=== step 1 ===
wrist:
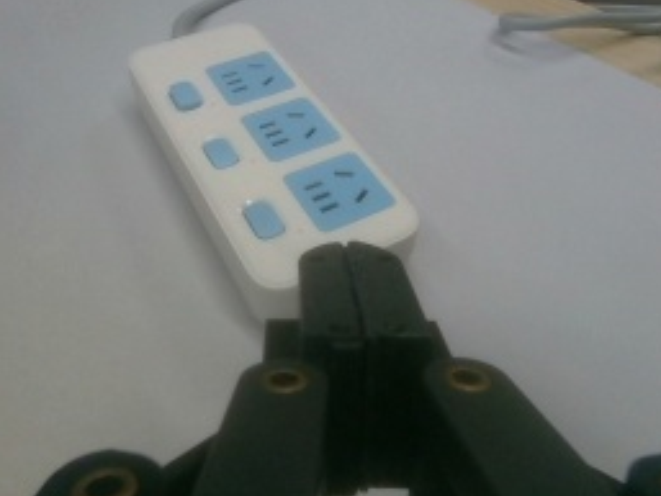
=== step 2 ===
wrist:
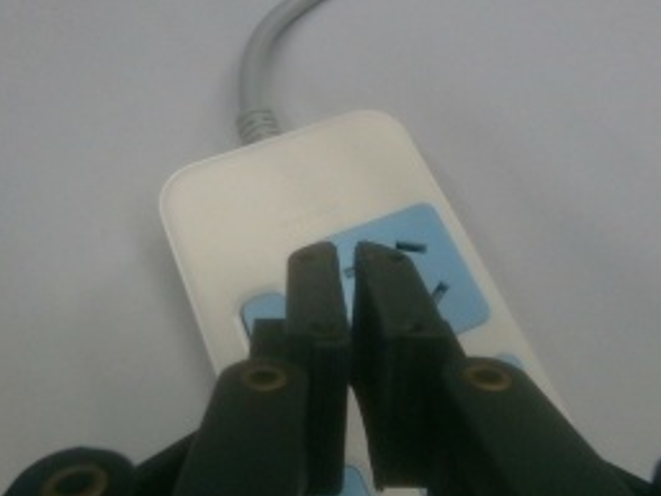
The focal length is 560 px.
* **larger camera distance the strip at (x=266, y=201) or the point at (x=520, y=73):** The point at (x=520, y=73).
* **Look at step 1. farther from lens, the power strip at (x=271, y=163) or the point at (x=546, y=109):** The point at (x=546, y=109).
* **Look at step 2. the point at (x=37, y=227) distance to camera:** 0.163 m.
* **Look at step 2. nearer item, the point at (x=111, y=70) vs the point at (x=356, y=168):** The point at (x=356, y=168).
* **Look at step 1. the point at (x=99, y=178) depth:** 0.260 m.
